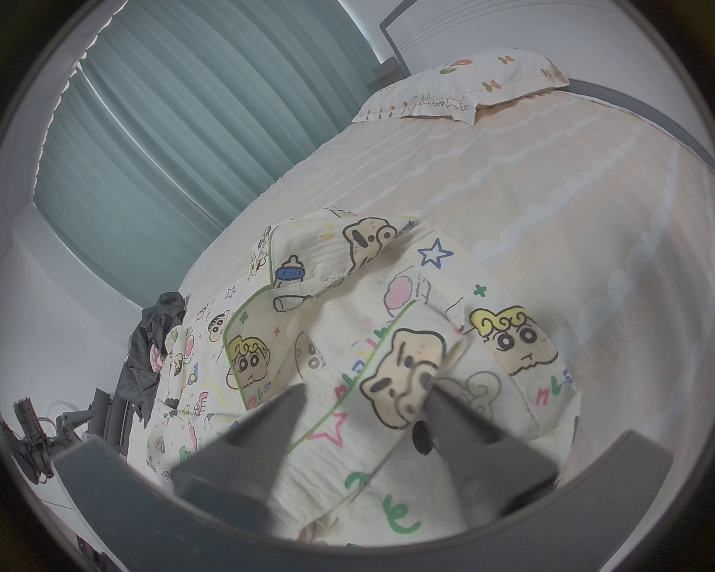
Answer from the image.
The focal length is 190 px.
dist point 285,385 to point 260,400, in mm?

25mm

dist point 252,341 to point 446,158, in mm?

284mm

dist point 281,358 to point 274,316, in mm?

38mm

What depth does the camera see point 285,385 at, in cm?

14.1cm

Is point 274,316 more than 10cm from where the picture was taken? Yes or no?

yes

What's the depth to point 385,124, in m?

0.466m

